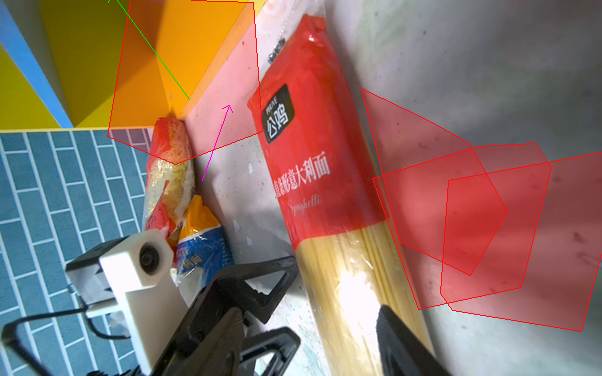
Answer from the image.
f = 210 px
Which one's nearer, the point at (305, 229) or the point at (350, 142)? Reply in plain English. Should be the point at (350, 142).
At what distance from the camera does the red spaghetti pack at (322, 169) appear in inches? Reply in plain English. Close to 4.6 inches.
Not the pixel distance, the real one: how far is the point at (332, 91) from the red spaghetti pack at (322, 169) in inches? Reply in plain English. Roughly 1.5 inches.
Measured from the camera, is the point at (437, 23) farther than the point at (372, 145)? no
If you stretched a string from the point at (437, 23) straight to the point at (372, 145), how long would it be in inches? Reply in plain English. Somewhere around 2.1 inches.
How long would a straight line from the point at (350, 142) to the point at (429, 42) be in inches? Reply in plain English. Best guess: 2.0 inches.
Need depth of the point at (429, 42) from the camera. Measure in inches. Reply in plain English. Around 3.6 inches.
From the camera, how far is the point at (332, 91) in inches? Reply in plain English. I'd estimate 4.3 inches.
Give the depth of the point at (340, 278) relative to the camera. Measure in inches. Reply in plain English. I'd estimate 4.8 inches.
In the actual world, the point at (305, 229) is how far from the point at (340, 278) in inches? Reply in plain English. I get 1.3 inches.
